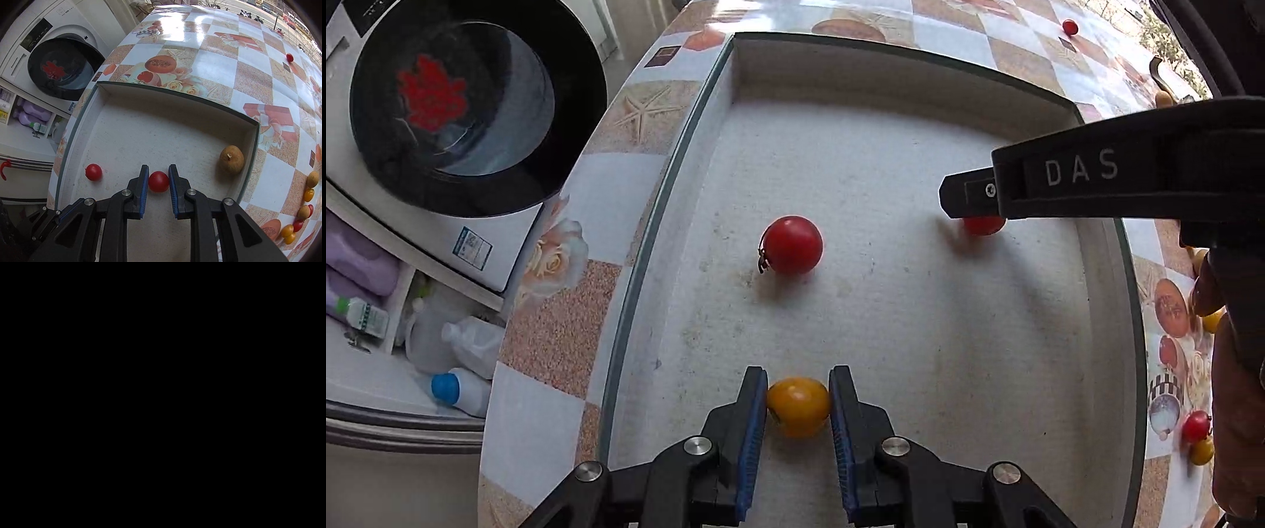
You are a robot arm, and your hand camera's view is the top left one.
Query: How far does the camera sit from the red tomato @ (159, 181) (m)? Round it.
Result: Looks like 0.11 m.
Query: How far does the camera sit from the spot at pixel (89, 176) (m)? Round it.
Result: Looks like 0.13 m.
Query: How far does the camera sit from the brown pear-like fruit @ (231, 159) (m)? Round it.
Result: Looks like 0.10 m.
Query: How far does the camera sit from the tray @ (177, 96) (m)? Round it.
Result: Looks like 0.12 m.
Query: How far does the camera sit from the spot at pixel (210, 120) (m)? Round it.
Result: Looks like 0.13 m.
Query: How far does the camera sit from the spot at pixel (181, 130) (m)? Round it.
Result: Looks like 0.14 m.
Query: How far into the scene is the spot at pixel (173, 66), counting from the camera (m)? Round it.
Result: Around 0.16 m.
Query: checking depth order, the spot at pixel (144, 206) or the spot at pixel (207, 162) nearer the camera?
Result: Pretty sure it's the spot at pixel (144, 206).
